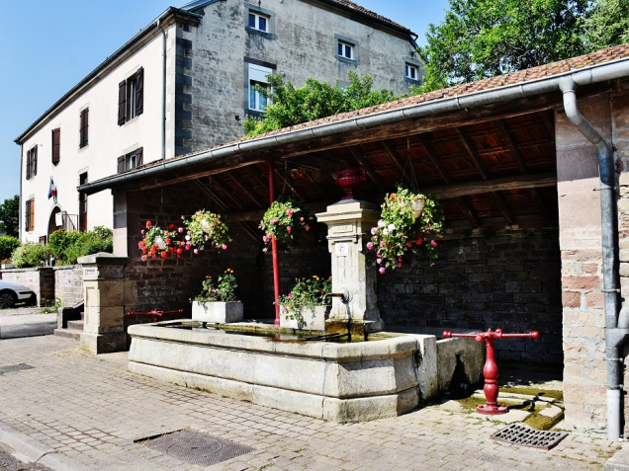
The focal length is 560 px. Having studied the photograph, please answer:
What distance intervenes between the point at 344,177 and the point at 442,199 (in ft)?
5.46

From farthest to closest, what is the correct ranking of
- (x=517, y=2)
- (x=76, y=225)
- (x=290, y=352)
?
(x=76, y=225), (x=517, y=2), (x=290, y=352)

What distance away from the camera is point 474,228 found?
26.8ft

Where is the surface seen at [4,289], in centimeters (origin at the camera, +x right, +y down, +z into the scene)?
(-908, 159, 1648)

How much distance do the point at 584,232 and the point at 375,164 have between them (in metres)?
3.26

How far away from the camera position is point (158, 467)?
3.96 meters

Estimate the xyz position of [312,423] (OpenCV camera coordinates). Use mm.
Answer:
(-22, 1656, 4973)

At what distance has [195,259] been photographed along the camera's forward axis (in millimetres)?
10254

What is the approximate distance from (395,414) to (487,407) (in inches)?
33.2

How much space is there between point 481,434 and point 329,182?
4705 millimetres

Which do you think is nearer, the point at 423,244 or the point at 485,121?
the point at 485,121

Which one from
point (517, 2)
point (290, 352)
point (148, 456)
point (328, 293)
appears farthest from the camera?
point (517, 2)

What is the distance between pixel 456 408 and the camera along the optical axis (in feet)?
17.5

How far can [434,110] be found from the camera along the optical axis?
200 inches

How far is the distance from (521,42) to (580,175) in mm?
12928

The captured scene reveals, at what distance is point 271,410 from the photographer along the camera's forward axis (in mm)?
5447

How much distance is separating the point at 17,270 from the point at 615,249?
18157mm

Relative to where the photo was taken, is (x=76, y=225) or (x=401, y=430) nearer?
(x=401, y=430)

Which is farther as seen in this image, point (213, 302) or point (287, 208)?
point (213, 302)

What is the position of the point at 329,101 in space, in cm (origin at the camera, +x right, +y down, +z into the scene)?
(41, -360, 1510)

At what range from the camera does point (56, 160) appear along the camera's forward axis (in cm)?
2150

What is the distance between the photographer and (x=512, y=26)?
15818mm

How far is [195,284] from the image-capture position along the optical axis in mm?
10254
